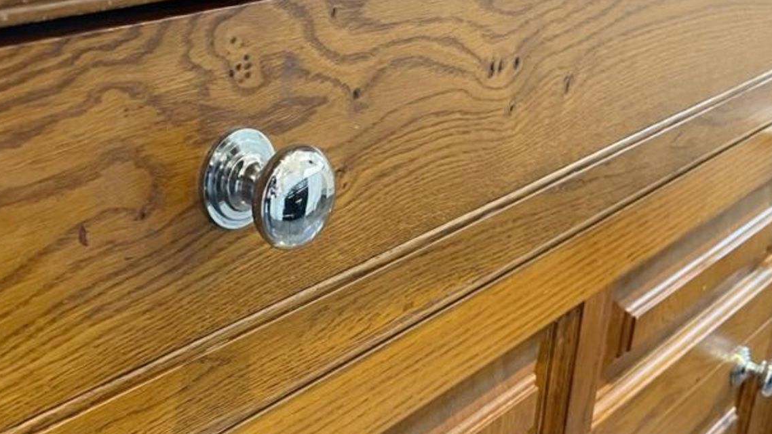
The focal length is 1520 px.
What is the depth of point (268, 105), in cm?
59.3
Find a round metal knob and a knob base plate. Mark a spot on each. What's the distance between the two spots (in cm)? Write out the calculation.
Round metal knob: pixel (268, 188), depth ~ 56.3 cm
Knob base plate: pixel (234, 176), depth ~ 57.8 cm
Difference across the image ~ 1.4 cm
Depth difference = 57.8 - 56.3 = 1.5 cm
Straight-line distance = sqrt(difference across the image**2 + depth difference**2) = sqrt(1.4**2 + 1.5**2) = 2.1 cm
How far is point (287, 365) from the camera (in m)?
0.67
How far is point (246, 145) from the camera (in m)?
0.58
